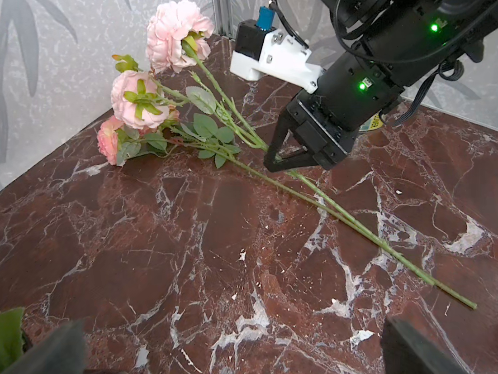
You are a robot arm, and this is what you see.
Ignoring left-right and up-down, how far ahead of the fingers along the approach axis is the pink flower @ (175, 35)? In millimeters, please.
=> 295 millimeters.
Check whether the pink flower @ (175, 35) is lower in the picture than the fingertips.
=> No.
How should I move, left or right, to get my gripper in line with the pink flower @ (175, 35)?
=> The answer is left.
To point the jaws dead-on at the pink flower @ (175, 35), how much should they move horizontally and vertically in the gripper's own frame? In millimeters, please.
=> You'd move 63 millimeters to the left and 55 millimeters up.
